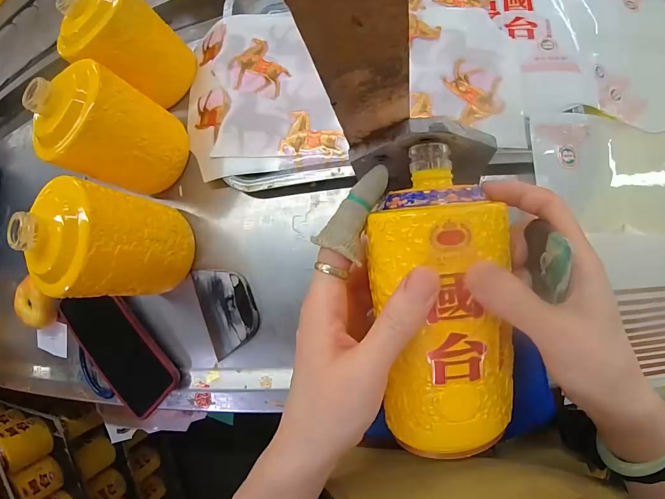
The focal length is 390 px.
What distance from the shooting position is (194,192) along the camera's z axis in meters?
0.376

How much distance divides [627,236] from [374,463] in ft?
0.974

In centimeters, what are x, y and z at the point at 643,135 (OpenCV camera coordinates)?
(30.4, -12.3, 28.4)

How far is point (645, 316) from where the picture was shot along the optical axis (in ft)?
0.885

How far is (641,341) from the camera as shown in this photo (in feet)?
0.879

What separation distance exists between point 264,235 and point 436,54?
24.0 centimetres

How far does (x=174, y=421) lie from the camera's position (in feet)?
2.129

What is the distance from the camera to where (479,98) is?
12.74 inches

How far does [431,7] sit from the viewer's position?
33.6 centimetres

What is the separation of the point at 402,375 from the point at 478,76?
279 mm

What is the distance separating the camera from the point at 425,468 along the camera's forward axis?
0.232 meters

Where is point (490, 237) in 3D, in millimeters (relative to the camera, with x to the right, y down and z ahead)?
(83, -7, 194)

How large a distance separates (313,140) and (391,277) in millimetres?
196

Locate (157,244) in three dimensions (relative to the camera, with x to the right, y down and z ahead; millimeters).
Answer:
(-149, -6, 306)

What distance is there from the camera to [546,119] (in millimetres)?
298

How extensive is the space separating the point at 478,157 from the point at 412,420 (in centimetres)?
23.0

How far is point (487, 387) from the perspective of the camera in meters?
0.197

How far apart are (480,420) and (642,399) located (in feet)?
0.328
